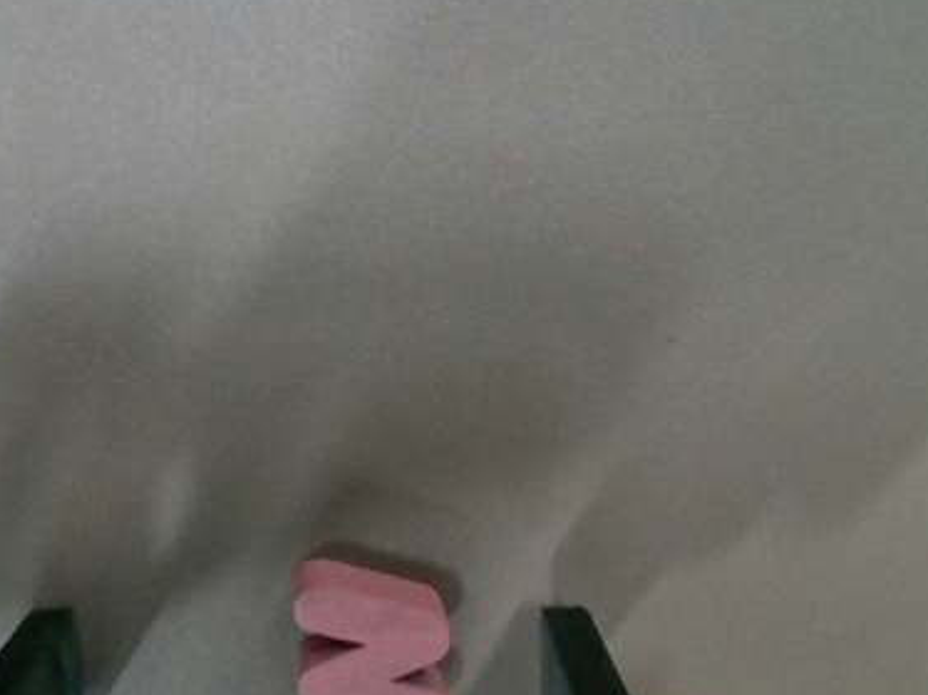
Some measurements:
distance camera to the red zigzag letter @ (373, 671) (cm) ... 15
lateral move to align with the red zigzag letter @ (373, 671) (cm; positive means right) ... 1
